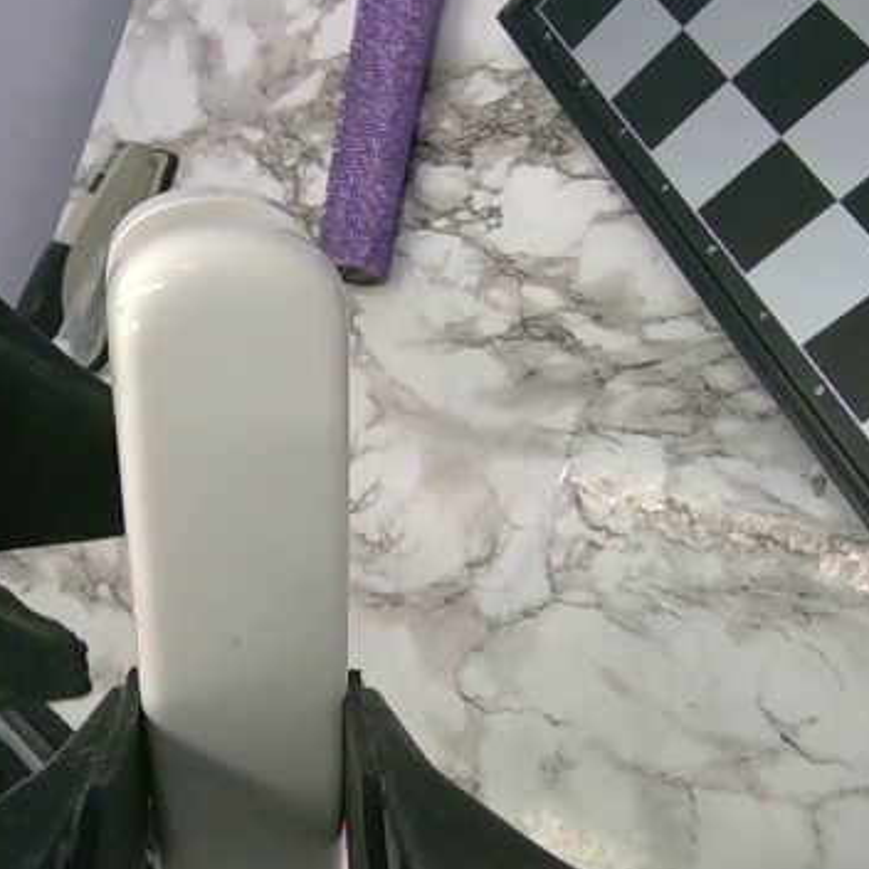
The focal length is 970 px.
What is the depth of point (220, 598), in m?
0.121
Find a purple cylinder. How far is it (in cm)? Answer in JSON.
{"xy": [354, 216], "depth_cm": 47.2}
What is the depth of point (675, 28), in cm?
37.5
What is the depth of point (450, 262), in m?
0.465
